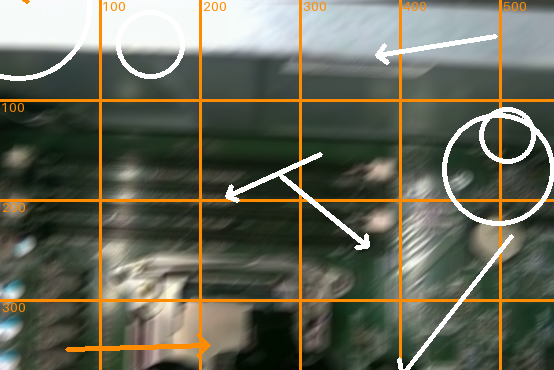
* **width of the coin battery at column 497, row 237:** 2.3 cm
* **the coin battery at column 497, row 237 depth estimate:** 19.0 cm
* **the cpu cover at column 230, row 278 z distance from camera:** 19.0 cm
